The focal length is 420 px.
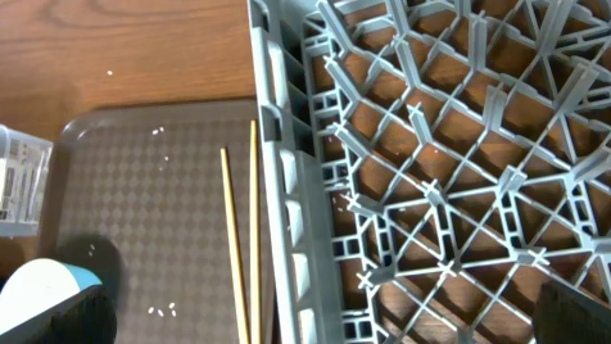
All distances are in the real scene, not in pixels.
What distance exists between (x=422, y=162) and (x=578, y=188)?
4.61 inches

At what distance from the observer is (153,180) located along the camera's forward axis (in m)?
0.46

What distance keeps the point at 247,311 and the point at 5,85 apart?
47.5 centimetres

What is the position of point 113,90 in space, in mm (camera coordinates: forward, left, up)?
(509, 229, 98)

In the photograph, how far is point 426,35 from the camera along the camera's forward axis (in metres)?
0.36

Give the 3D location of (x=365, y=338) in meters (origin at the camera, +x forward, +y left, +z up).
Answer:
(0.336, -0.049, -0.134)

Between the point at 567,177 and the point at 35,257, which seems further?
the point at 35,257

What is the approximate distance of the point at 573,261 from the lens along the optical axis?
0.29m

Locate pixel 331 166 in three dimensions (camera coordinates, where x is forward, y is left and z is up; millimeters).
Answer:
(371, -24, 5)

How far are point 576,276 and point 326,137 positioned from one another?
8.92 inches

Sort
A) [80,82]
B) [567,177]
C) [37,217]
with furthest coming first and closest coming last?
[80,82]
[37,217]
[567,177]

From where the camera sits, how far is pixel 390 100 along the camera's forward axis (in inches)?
14.60

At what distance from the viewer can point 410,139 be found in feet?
1.17

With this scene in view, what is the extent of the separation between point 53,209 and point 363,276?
0.39 meters

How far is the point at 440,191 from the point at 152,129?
31.9 cm

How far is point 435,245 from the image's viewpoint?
0.33 m

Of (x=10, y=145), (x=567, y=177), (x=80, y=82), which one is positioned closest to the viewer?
(x=567, y=177)

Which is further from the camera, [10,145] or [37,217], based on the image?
[37,217]

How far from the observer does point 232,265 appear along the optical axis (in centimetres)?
40.1

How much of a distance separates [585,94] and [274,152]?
0.22 m

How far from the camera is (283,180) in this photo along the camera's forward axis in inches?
12.05

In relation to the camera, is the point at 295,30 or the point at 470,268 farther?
the point at 295,30

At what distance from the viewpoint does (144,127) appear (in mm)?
475
